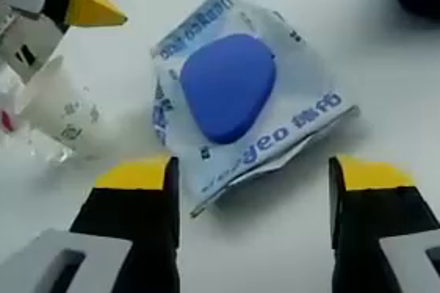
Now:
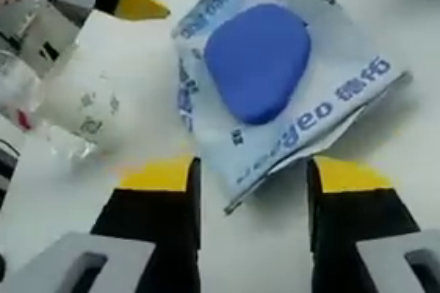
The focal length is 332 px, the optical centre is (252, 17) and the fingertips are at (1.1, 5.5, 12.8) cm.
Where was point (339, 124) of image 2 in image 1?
[292, 147]
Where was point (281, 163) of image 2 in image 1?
[239, 177]
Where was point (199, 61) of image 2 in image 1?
[175, 82]
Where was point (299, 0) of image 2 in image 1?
[271, 34]
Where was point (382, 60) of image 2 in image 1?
[335, 94]
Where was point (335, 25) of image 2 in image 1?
[299, 60]
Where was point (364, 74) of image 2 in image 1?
[318, 105]
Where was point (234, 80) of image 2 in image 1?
[205, 102]
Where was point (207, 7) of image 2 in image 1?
[186, 31]
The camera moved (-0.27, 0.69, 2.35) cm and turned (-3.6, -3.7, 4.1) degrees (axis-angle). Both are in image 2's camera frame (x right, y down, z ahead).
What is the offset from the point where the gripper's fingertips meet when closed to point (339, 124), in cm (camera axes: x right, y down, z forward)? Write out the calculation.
Same point in image 1: (292, 147)
Lens distortion: too large to triangulate
Estimated depth ≈ 13.4 cm
Right of the camera ≈ 3.7 cm
Down from the camera ≈ 4.6 cm
Offset = (right, down, depth) − fingertips = (3.7, 4.6, 13.4) − (1.1, 5.5, 12.8) = (2.6, -0.9, 0.6) cm
Is that point where the fingertips would close? maybe
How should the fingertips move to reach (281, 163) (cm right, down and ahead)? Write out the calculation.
Same point in image 1: (239, 177)
Lens distortion: too large to triangulate
Estimated depth ≈ 13.2 cm
Right of the camera ≈ 1.2 cm
Down from the camera ≈ 6.2 cm
Offset = (right, down, depth) − fingertips = (1.2, 6.2, 13.2) − (1.1, 5.5, 12.8) = (0.1, 0.7, 0.4) cm
Is that point where the fingertips would close? yes
